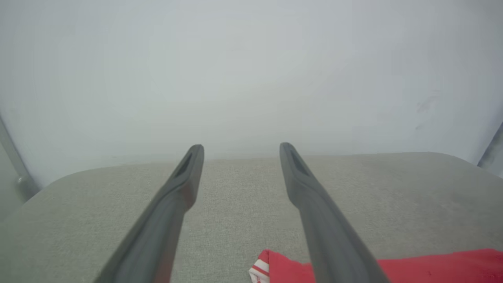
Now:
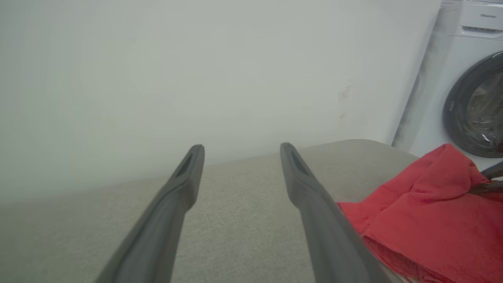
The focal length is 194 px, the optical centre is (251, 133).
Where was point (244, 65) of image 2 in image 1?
[324, 73]
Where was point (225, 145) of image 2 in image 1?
[296, 143]
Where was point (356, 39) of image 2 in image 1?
[445, 48]
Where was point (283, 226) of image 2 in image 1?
[354, 215]
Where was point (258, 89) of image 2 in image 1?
[334, 95]
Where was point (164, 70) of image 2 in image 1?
[257, 77]
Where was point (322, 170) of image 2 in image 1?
[393, 178]
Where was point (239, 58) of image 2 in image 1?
[320, 67]
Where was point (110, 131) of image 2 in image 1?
[211, 122]
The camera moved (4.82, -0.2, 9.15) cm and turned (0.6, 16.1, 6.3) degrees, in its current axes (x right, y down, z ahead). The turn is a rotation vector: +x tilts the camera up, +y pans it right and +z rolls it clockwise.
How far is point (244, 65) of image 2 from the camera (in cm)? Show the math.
Match in image 1: (324, 73)
Lens distortion: small
Without the rotation = (324, 73) rotated by (-0.6, -16.1, -6.3) degrees = (260, 74)
Shift in x = 260 - 244 = 16 px
Pixels from centre = 260 - 251 = 9 px
Depth = (focal length · move right - pixels from centre · move ahead) / shift = (194 · 4.82 - 9 · 9.15) / 16 = (935.08 - 82.35) / 16 = 852.73 / 16 = 53.3 cm
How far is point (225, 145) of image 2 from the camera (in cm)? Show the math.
Match in image 1: (296, 143)
Lens distortion: small
Without the rotation = (296, 143) rotated by (-0.6, -16.1, -6.3) degrees = (242, 143)
Shift in x = 242 - 225 = 17 px
Pixels from centre = 242 - 251 = -9 px
Depth = (focal length · move right - pixels from centre · move ahead) / shift = (194 · 4.82 - (-9) · 9.15) / 17 = (935.08 - (-82.35)) / 17 = 1017.43 / 17 = 59.8 cm
